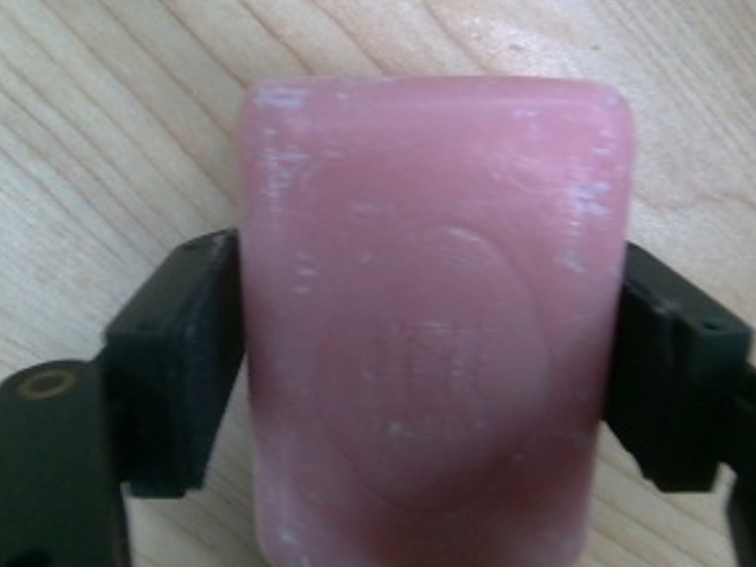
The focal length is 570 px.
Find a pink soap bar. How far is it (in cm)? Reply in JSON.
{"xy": [435, 189], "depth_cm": 6.1}
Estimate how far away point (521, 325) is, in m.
0.065
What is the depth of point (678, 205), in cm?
9.5
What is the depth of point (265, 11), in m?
0.089
